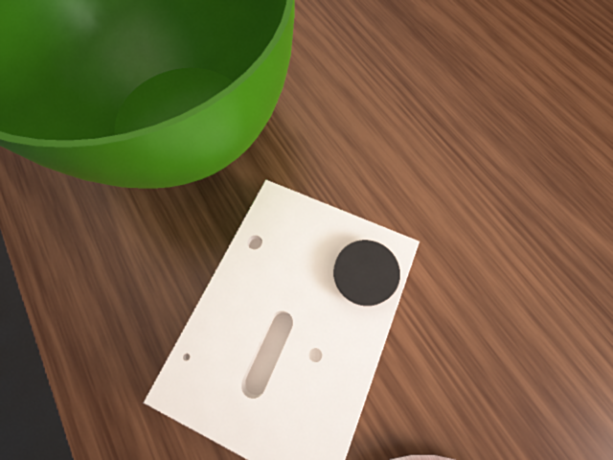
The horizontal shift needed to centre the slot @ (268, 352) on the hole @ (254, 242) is 3.4 inches.
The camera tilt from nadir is 20°.
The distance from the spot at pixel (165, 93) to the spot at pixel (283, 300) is 10.6 inches.
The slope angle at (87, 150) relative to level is 89°.
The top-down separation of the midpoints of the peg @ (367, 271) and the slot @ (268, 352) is 3.8 inches.
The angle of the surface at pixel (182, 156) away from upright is 7°.
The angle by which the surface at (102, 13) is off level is 67°.
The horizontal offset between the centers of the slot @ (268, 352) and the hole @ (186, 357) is 2.4 inches.
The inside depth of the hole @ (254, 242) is 0.4 inches.
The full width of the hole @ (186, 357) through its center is 0.2 inches.
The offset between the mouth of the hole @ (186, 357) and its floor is 0.2 inches.
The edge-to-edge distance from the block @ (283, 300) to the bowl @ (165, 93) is 1.2 inches.
